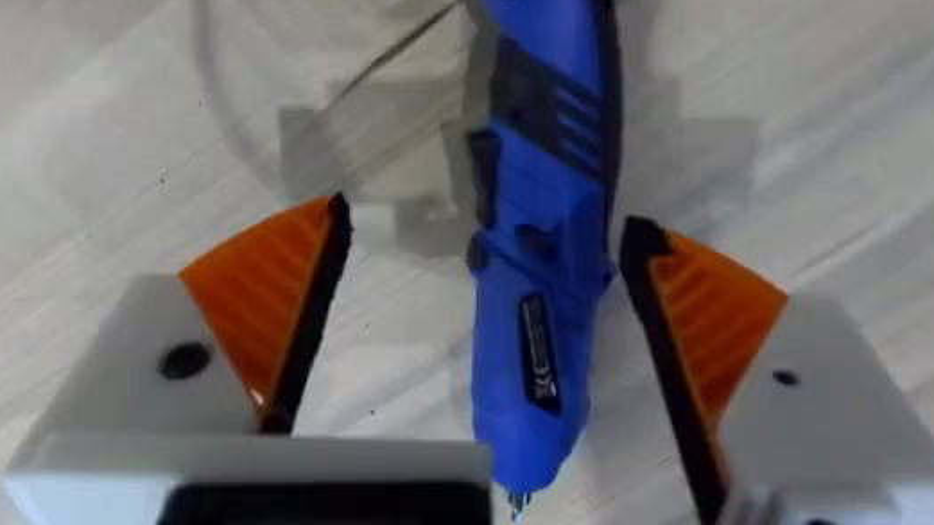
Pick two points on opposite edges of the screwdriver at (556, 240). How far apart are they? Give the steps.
Physical size ≈ 4.8 cm
Edge pixels: (472, 237), (606, 242)
Size in the image = sqrt((606 - 472)^2 + (242 - 237)^2) = 134 px
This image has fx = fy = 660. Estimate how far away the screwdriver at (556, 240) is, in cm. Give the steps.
Depth = focal length * physical size / size in the image = 660 * 4.8 / 134 = 23.6 cm
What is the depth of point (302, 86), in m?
0.241
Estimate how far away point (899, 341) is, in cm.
29.5
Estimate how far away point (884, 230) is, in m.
0.276
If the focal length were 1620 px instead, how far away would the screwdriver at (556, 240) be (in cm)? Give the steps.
Depth = focal length * physical size / size in the image = 1620 * 4.8 / 134 = 58.0 cm
